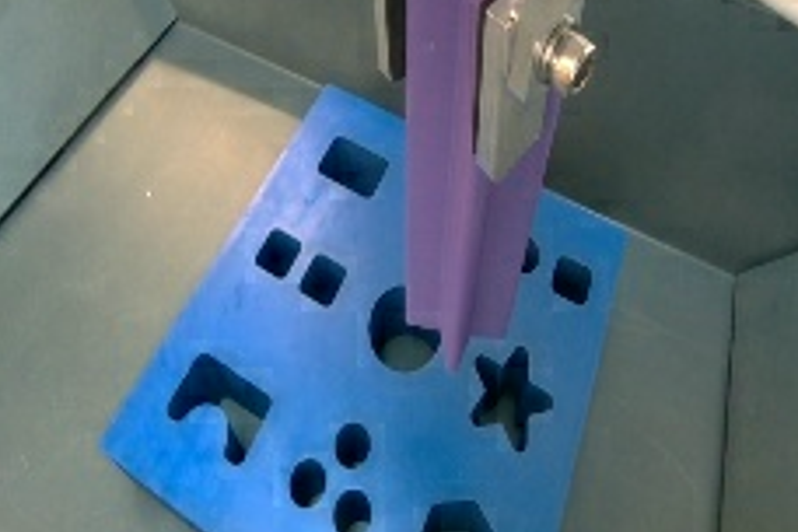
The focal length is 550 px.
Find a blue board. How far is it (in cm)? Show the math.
Pixel: (288, 411)
Endpoints: (198, 292), (567, 477)
Apparent size = sqrt((567 - 198)^2 + (477 - 292)^2) = 413 px
Actual size: about 22.5 cm
Distance from the camera = focal length * actual size / apparent size = 550 * 22.5 / 413 = 30.0 cm
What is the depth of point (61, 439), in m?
0.333
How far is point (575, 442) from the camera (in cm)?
29.2
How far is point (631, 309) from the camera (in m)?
0.386
